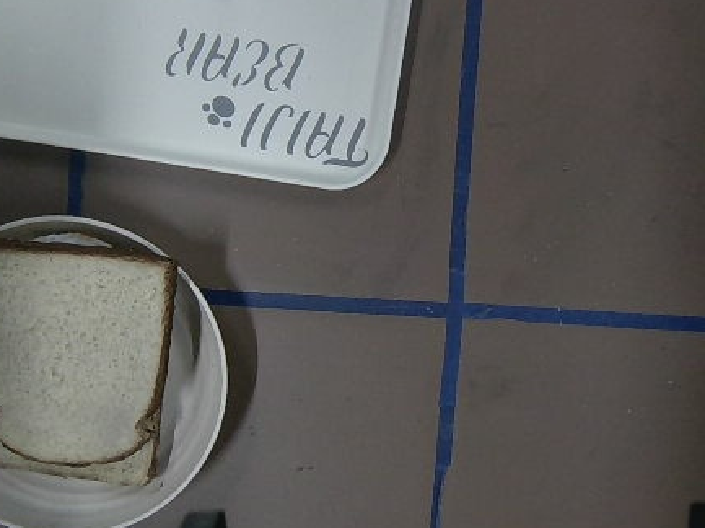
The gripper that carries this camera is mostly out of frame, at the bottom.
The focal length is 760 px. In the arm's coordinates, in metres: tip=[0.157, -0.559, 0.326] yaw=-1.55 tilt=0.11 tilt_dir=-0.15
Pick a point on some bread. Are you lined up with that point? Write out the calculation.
Bread: at (77, 316)
Going straight down, the gripper lands at: (409, 339)
Error right in the image ≈ -0.193 m
Error up in the image ≈ 0.024 m
Image right, in the arm's axes = (cos(yaw), sin(yaw)) = (cos(-1.55), sin(-1.55)) = (0.021, -1.000)
Image up, in the arm's axes = (-sin(yaw), cos(yaw)) = (1.000, 0.021)
Move = error right × image right + error up × image up = -0.193 × (0.021, -1.000) + 0.024 × (1.000, 0.021) = (0.020, 0.194) m
Target = tip + move = (0.157, -0.559) + (0.020, 0.194) = (0.177, -0.365) m
Length of the move = √(0.020² + 0.194²) = 0.195 m
Lined up (within 0.02 m)? 0.195 ≥ 0.02, so no
